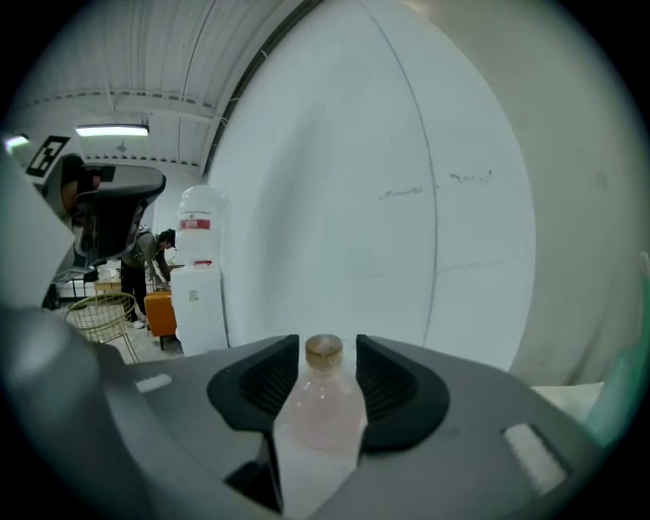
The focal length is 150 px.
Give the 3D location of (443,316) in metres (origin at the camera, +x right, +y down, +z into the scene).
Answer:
(0.118, 0.059, 0.129)

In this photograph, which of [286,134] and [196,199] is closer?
[286,134]

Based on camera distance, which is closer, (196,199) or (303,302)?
(303,302)

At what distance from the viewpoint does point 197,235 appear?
0.711 m

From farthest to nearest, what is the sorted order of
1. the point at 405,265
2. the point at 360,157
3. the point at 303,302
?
the point at 303,302
the point at 360,157
the point at 405,265

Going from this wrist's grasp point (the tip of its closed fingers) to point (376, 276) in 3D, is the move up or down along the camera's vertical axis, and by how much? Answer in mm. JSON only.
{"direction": "up", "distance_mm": 31}

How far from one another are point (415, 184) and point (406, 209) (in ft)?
0.095

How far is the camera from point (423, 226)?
0.139 m

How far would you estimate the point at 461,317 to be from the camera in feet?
0.380

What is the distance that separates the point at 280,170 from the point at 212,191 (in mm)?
740

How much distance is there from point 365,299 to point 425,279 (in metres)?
0.078

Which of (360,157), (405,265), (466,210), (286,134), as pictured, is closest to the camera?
(466,210)

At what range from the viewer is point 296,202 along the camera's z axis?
0.937 ft

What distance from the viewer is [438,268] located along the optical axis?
0.431 ft

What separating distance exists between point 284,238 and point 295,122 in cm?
28.5

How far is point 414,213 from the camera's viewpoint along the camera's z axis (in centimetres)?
14.4

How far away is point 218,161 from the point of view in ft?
4.352

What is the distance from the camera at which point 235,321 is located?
2.121 ft

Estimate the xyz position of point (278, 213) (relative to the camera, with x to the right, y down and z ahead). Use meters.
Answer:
(-0.110, -0.102, 0.333)

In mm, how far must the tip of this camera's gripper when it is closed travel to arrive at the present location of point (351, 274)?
110

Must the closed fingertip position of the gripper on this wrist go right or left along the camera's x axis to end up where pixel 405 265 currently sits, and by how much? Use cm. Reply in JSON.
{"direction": "right", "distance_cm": 9.1}

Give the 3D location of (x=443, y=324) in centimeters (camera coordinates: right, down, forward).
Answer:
(11.9, 6.7, 12.8)

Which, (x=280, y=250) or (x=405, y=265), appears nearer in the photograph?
(x=405, y=265)

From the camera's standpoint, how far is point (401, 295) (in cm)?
15.9

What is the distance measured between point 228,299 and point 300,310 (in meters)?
0.657

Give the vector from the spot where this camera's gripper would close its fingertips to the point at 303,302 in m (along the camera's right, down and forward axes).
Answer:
(-0.038, 0.028, 0.172)

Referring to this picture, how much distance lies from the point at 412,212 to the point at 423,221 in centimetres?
1.5
